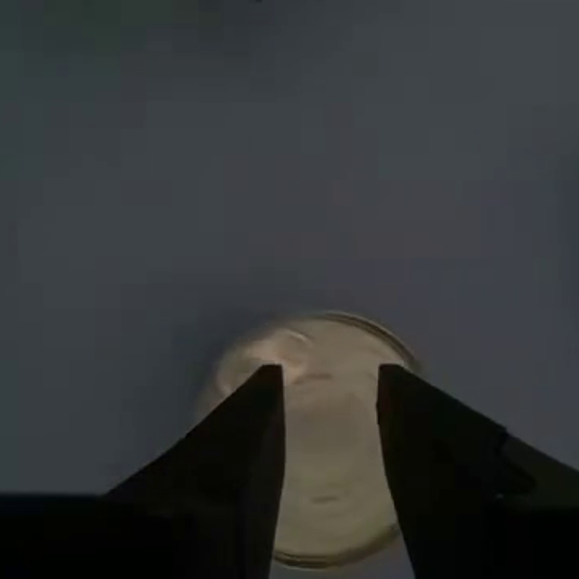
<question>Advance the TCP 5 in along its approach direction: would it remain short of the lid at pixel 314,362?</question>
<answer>No</answer>
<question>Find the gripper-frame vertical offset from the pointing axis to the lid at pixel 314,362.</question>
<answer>Down 1.1 in</answer>
